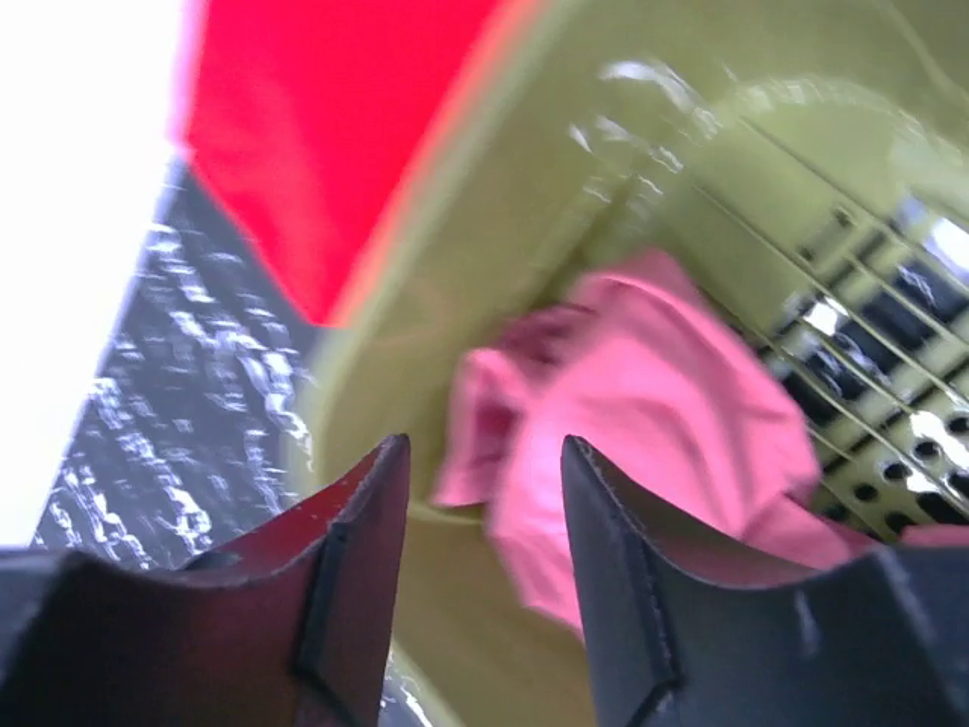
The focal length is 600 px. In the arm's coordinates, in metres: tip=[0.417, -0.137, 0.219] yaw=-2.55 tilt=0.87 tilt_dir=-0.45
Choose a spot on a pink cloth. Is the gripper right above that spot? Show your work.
Pink cloth: at (630, 367)
Spot straight below the gripper: (617, 385)
Gap right in the picture ~ 0.005 m
Gap up in the picture ~ 0.007 m
Picture right, in the arm's axes = (cos(yaw), sin(yaw)) = (cos(-2.55), sin(-2.55)) = (-0.830, -0.558)
Picture up, in the arm's axes = (-sin(yaw), cos(yaw)) = (0.558, -0.830)
Move = gap right * picture right + gap up * picture up = 0.005 * (-0.830, -0.558) + 0.007 * (0.558, -0.830) = (0.000, -0.009) m
New position = tip + move = (0.417, -0.137) + (0.000, -0.009) = (0.417, -0.146) m
Length of the move = sqrt(0.000**2 + (-0.009)**2) = 0.009 m
Lined up (within 0.02 m)? 0.009 < 0.02, so yes
